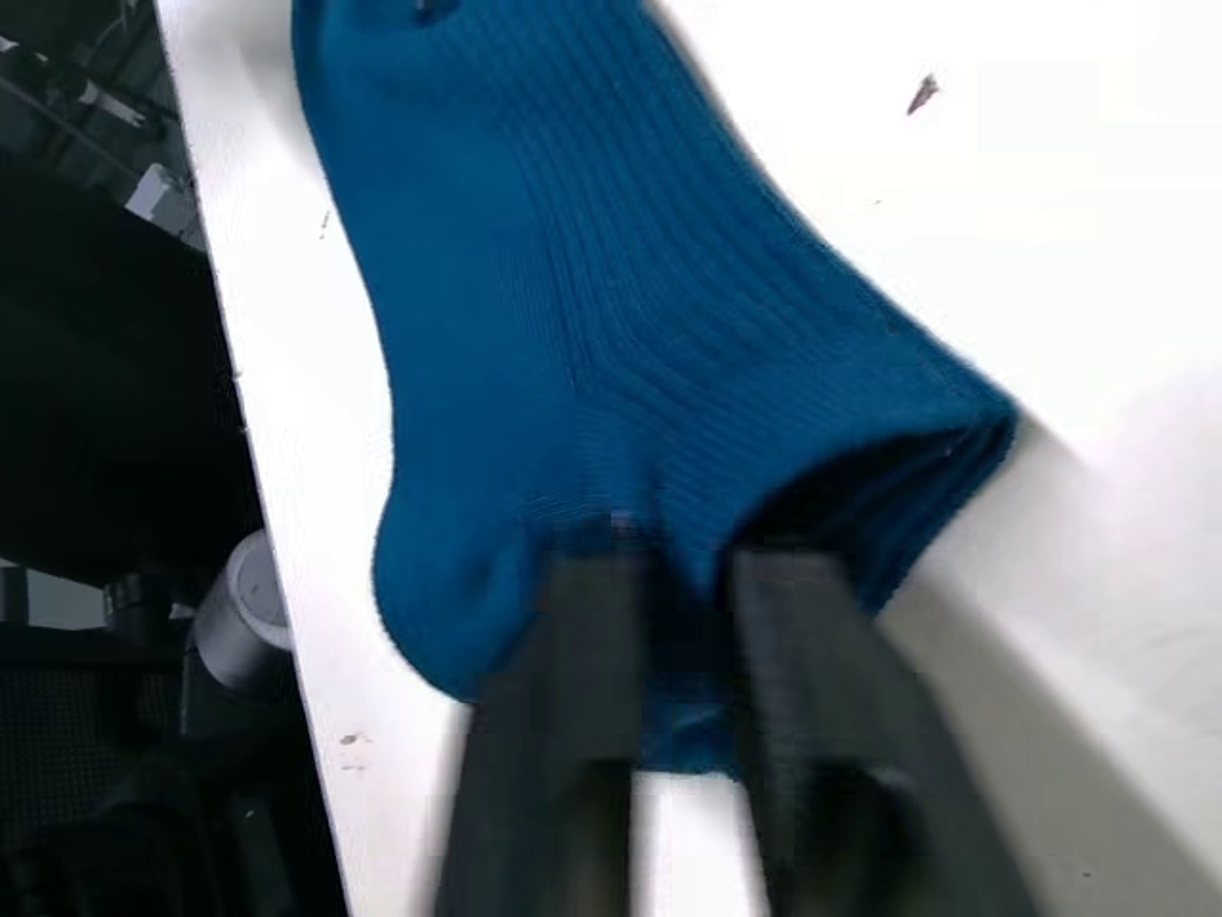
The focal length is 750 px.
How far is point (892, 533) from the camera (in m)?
0.099
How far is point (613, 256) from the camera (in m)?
0.122
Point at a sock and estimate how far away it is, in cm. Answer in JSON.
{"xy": [625, 342], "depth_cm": 11.4}
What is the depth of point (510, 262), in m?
0.137
